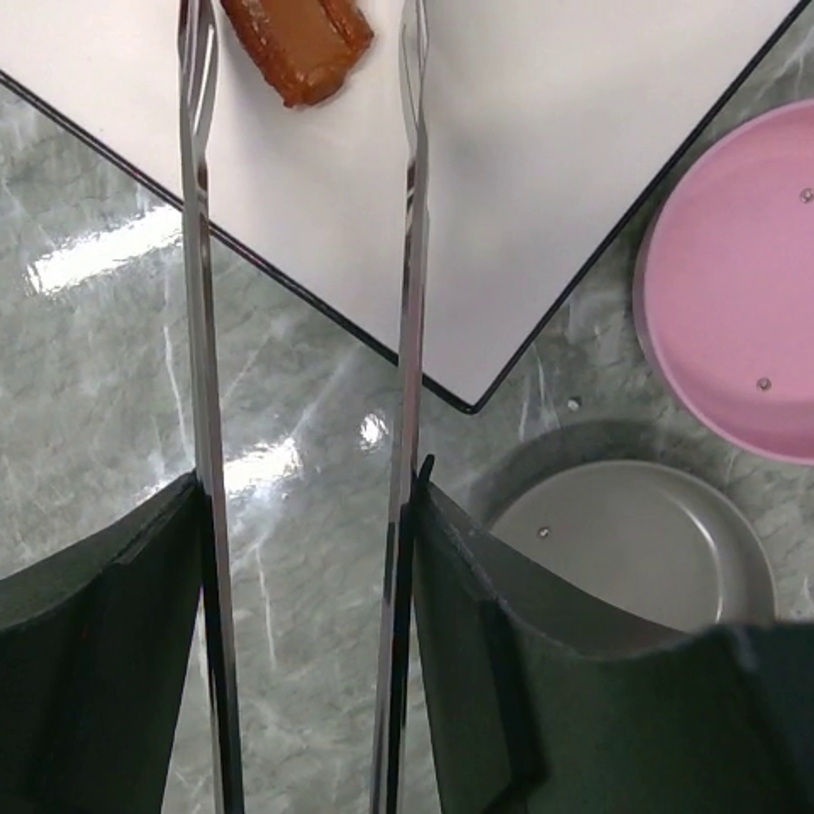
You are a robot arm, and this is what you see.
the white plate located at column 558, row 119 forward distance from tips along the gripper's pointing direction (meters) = 0.12
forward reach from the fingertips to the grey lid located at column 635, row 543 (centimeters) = 4
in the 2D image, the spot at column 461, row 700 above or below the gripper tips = below
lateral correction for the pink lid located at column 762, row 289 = right
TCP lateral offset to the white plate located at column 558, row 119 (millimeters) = 75 to the right
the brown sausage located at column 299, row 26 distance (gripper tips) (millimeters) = 136
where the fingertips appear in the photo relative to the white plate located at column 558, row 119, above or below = below
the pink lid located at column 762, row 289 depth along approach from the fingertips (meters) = 0.10
